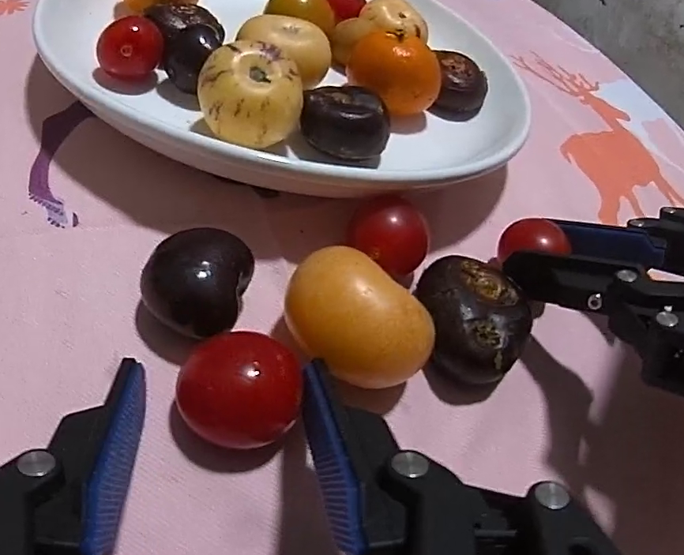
Question: How far does the camera sit from the spot at pixel column 358, row 28? Round it.
Answer: 23 centimetres

Question: Compare the depth of the spot at pixel column 22, row 170 and the spot at pixel column 419, row 330; which is closer to the camera?
Answer: the spot at pixel column 419, row 330

Question: In this picture, how far from the camera is the spot at pixel column 249, row 140? Round it.
Answer: 17 centimetres

Question: which is nearer, the spot at pixel column 118, row 443 or the spot at pixel column 402, row 226
Answer: the spot at pixel column 118, row 443

Question: From the camera, how far is the spot at pixel column 238, row 76? Round it.
Answer: 16 centimetres

Question: Work out how far the spot at pixel column 358, row 28 is from the spot at pixel column 22, row 170. Round it.
Answer: 18 centimetres

Question: Could you tell me how far apart the spot at pixel column 402, row 226 and the spot at pixel column 249, row 140 really are? Round it.
Answer: 6 centimetres

